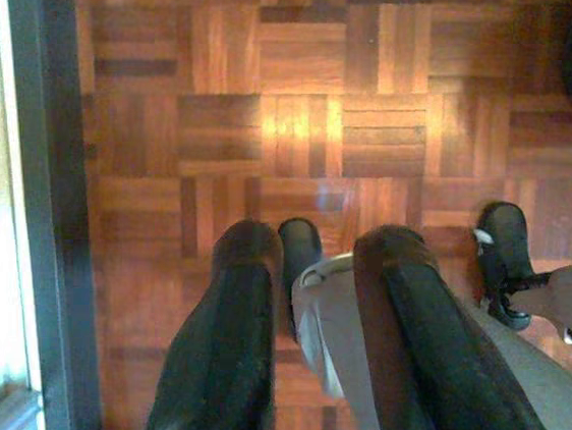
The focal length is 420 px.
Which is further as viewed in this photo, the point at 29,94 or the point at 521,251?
the point at 521,251

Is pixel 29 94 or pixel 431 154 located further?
pixel 431 154

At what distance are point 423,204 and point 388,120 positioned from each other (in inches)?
5.50

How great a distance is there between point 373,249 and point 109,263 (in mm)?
619

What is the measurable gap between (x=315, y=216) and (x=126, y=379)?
1.299 feet

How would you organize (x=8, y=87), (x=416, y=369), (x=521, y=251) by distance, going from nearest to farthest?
(x=416, y=369)
(x=8, y=87)
(x=521, y=251)

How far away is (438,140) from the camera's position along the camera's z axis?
0.623 m

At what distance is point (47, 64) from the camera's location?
1.726 ft

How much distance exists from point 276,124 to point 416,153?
21.8 centimetres

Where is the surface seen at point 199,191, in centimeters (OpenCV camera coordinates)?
(-13.1, -3.5, 62.2)

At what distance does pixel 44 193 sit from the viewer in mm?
515

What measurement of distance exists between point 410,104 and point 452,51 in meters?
0.097

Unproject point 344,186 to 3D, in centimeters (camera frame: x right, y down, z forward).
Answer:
(9.0, -4.2, 62.7)

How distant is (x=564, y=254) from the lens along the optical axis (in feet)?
2.096

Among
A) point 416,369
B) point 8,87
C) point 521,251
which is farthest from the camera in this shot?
point 521,251

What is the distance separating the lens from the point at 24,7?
0.484m

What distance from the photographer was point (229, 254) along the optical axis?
0.271 feet

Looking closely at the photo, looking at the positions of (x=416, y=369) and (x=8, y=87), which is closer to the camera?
(x=416, y=369)

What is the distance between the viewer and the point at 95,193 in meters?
0.619

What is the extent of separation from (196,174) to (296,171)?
0.495 feet

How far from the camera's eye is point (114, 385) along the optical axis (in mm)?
643

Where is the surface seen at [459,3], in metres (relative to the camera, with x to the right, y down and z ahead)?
(0.255, -0.311, 0.600)

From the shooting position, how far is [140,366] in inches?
25.26
